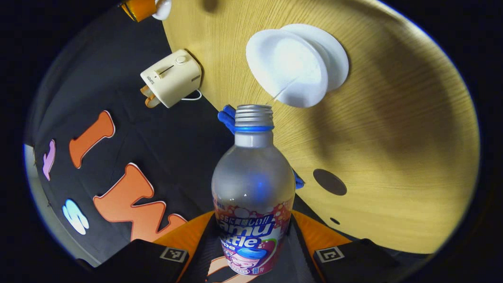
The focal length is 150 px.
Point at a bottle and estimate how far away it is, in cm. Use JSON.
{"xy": [253, 177], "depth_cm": 8.4}
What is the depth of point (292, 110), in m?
0.239
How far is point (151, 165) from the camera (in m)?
0.485
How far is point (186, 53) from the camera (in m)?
0.339
